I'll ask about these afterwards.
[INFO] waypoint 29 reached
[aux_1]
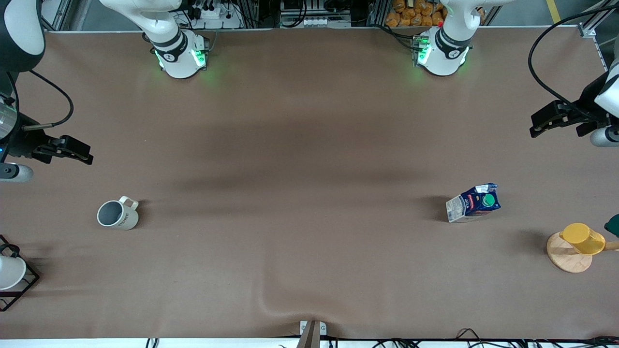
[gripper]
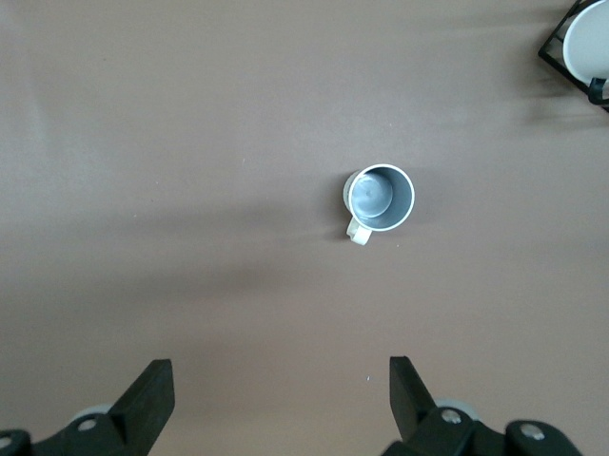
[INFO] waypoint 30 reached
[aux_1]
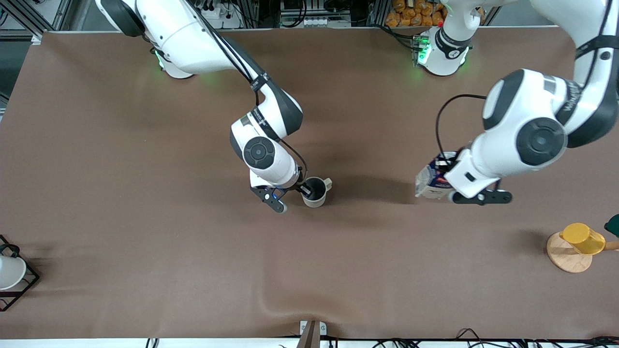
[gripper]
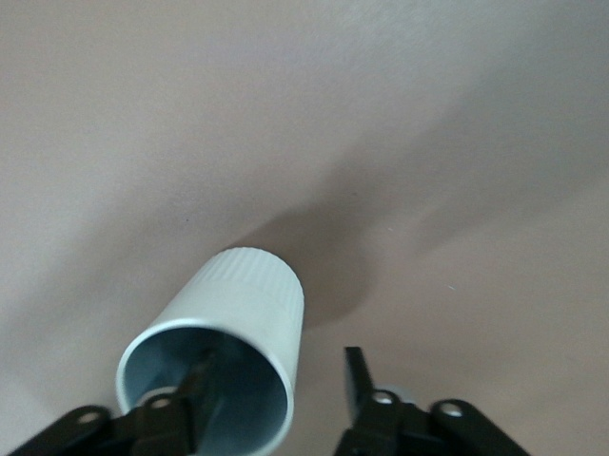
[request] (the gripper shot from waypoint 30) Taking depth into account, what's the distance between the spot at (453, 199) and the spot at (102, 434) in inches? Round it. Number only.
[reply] 8
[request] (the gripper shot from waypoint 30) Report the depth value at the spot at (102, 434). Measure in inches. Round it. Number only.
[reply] 4
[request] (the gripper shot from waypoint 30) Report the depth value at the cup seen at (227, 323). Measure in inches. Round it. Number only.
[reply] 6
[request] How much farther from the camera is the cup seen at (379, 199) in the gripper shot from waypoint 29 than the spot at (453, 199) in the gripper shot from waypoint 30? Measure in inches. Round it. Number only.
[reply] 13
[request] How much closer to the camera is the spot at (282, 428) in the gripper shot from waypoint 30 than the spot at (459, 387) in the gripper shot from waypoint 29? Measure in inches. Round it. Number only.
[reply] 17
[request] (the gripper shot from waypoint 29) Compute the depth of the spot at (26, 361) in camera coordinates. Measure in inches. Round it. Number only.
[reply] 23
